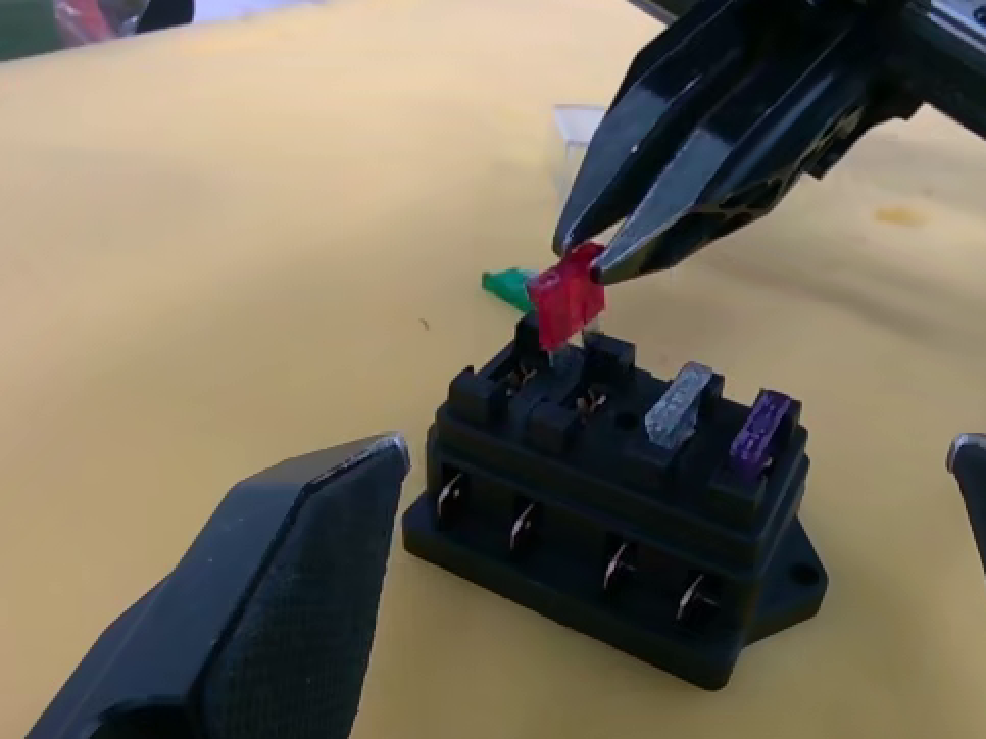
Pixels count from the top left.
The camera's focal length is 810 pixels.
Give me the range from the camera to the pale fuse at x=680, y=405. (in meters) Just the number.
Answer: 0.137
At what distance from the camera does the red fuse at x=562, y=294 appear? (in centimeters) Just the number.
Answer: 14.2
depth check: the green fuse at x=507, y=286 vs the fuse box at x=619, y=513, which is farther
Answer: green fuse
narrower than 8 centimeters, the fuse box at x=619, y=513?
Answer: Yes
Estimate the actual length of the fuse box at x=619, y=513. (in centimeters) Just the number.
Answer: 7.7
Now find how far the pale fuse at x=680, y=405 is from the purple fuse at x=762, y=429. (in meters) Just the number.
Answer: 0.014
